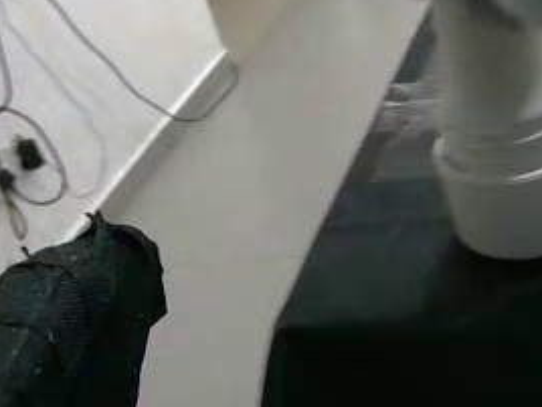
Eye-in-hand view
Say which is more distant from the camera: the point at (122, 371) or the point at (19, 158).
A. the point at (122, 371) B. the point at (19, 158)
B
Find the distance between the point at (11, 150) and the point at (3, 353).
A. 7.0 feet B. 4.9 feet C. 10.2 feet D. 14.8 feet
B
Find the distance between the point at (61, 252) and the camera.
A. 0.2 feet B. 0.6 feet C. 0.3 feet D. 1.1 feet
C
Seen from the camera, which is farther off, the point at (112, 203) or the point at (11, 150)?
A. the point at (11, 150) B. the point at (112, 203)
B
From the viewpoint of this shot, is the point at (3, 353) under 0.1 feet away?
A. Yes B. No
B
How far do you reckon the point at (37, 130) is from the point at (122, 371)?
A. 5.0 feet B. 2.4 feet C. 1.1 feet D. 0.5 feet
A
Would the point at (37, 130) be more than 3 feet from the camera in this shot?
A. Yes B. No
A
